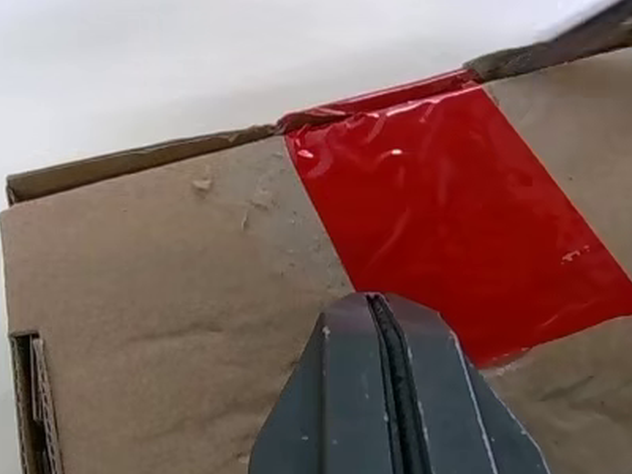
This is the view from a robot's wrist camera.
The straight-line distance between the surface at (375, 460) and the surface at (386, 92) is 9.8 cm.
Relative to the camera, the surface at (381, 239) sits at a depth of 11.9 cm.
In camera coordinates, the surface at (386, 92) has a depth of 14.0 cm.
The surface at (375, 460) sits 5.9 cm from the camera.
